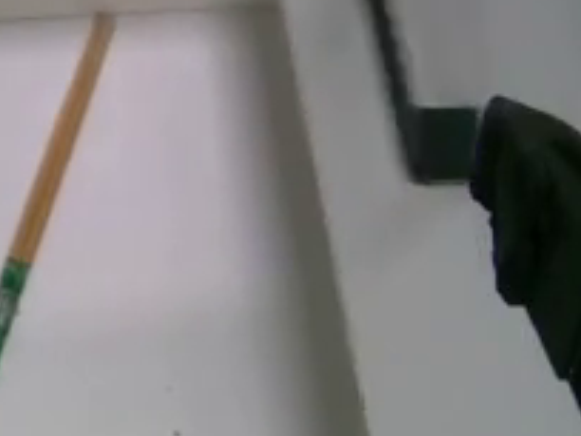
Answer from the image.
What's the depth to pixel (x=368, y=397)?
A. 20.9 inches B. 30.6 inches C. 14.3 inches

C

Who's farther from the camera here, pixel (x=246, y=303) or pixel (x=534, y=29)?
A. pixel (x=534, y=29) B. pixel (x=246, y=303)

B

how far away is pixel (x=32, y=206) from the camera in this shot
A. 10.1 inches B. 37.9 inches C. 19.6 inches

C

From the camera's point of view, which is nearer: pixel (x=309, y=269) or pixel (x=499, y=411)?
A. pixel (x=309, y=269) B. pixel (x=499, y=411)

B

What distance separates pixel (x=309, y=317) from the camera?
A. 7.0 inches B. 20.9 inches C. 14.5 inches D. 10.1 inches

B

